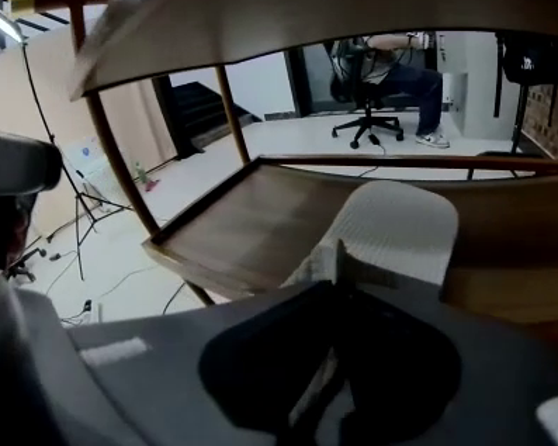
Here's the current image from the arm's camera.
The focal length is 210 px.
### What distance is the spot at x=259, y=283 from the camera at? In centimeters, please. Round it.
About 23 centimeters.

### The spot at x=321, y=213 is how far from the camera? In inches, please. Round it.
About 12 inches.

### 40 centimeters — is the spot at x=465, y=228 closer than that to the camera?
Yep.

